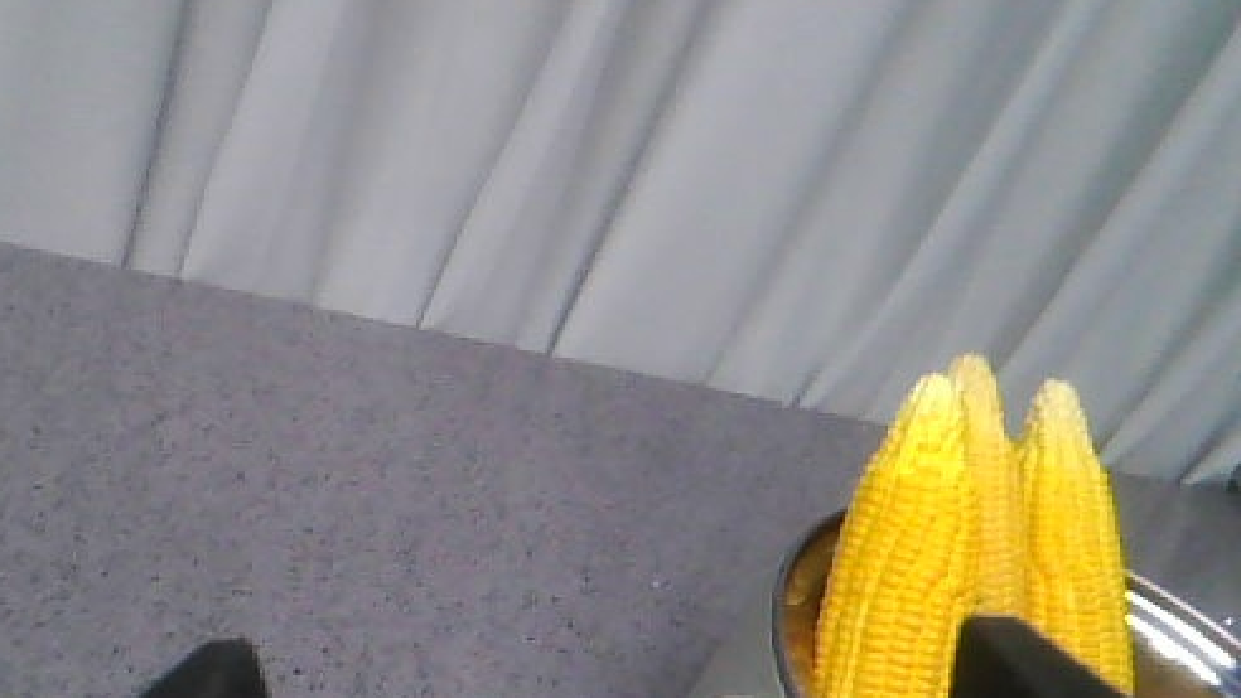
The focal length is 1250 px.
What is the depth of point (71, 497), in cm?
50.2
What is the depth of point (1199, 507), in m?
0.94
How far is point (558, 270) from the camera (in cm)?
72.7
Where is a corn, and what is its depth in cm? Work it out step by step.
Pixel: (1075, 553)
Opposite edges: (1027, 541), (1117, 534)
Apparent size = √((1117 − 1027)² + (541 − 534)²) = 90 px
True size ≈ 3.2 cm
Depth = focal length × true size / apparent size = 1250 × 3.2 / 90 = 44.4 cm
